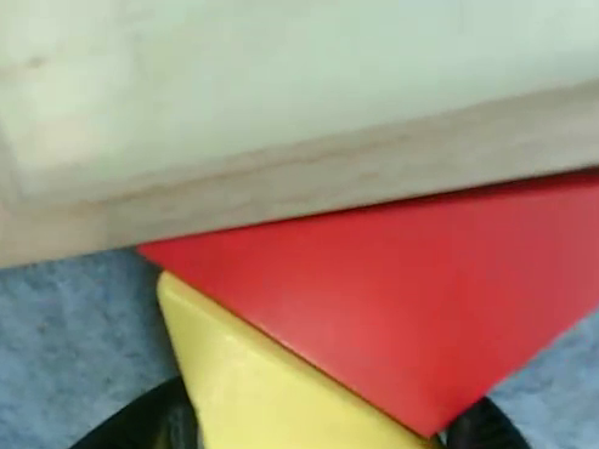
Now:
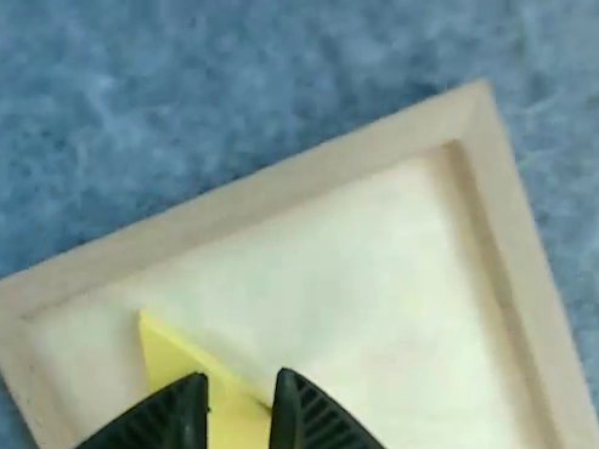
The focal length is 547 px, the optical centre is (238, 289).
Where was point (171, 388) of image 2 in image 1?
on the gripper
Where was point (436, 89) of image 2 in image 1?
out of view
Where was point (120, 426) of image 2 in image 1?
on the gripper
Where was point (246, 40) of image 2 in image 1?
out of view
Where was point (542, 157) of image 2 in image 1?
out of view
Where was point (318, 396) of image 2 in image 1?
on the gripper
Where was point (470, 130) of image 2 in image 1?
out of view
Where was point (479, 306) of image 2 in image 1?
out of view
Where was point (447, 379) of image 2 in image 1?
out of view
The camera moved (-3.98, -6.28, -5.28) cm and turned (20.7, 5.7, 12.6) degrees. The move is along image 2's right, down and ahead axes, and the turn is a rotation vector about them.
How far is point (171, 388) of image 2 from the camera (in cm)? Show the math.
In image 1: it moves with the camera, so can't triangulate
Depth by eye: about 11.3 cm
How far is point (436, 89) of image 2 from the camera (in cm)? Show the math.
In image 1: out of view, so can't triangulate
Depth by eye: about 12.0 cm
